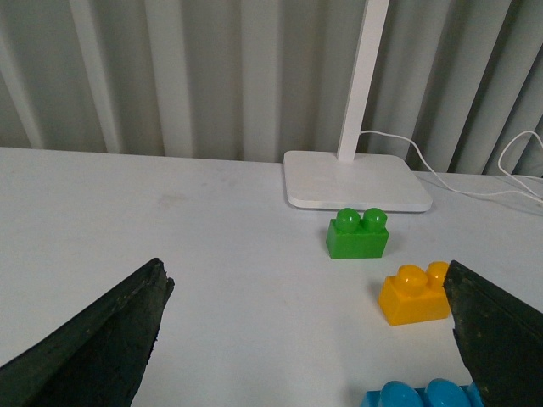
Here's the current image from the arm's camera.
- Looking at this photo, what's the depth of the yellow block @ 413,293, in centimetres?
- 30.9 centimetres.
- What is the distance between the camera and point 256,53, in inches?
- 21.8 inches.
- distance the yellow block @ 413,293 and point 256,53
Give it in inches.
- 17.4 inches.
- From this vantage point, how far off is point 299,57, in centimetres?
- 58.2 centimetres.
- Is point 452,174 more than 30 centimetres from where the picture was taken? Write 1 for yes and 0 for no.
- 1
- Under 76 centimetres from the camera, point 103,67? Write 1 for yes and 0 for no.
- 1
